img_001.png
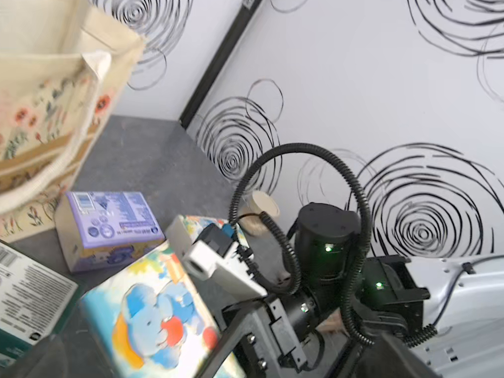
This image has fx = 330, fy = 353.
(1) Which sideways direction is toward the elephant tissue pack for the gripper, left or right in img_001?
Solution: left
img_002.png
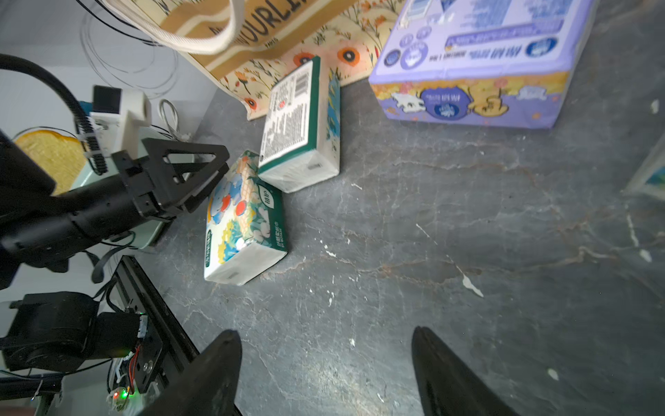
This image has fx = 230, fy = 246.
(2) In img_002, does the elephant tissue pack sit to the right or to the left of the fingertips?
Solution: right
